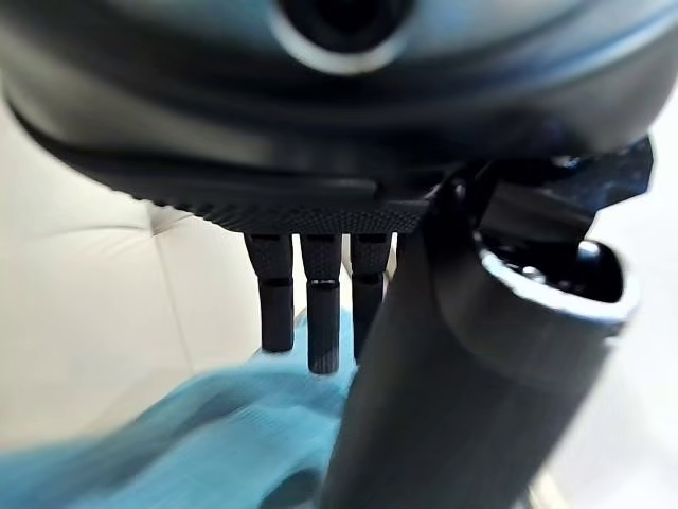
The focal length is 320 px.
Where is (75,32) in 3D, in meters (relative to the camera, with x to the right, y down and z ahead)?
(-0.036, -0.031, 0.041)

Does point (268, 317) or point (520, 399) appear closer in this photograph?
point (520, 399)

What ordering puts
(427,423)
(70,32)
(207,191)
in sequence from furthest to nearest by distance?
1. (427,423)
2. (207,191)
3. (70,32)

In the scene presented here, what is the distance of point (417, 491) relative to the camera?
0.315 ft

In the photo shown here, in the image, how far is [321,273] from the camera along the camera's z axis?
0.467 feet

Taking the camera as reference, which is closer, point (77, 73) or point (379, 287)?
point (77, 73)

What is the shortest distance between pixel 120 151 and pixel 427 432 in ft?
0.303

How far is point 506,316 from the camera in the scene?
0.216 feet

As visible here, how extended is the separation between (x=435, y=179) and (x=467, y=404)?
52 millimetres

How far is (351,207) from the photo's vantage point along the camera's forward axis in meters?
0.069

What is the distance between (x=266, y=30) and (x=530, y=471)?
0.112 meters

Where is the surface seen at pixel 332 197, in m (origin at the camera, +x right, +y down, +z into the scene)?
(-0.005, -0.014, 0.065)

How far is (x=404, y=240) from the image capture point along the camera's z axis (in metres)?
0.086

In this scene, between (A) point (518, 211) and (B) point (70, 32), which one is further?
(A) point (518, 211)

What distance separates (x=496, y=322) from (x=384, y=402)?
4.3cm

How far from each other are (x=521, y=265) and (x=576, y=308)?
2.2cm

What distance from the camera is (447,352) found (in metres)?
0.075

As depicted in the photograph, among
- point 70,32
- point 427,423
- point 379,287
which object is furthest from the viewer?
point 379,287

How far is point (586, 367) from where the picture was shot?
0.068 meters

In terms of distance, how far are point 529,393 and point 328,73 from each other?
7.2cm

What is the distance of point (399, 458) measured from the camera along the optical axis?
95 mm

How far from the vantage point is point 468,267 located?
68 millimetres

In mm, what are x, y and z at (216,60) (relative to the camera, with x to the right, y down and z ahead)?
(-20, -29, 46)
